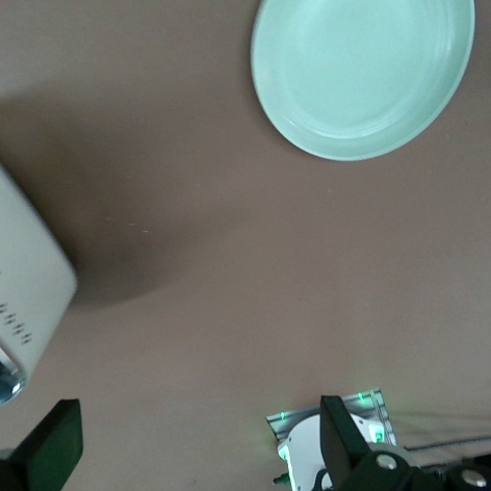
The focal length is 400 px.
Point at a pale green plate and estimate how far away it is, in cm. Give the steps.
Position in the image: (356, 75)
Endpoints: (254, 80), (460, 80)
Size in pixels = 460 − 254 = 206 px
True size ≈ 19.6 cm
Depth = focal length × true size ÷ size in pixels = 400 × 19.6 ÷ 206 = 38.1 cm
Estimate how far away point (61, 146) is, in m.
0.431
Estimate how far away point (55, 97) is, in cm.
40.4
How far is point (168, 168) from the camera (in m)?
0.445
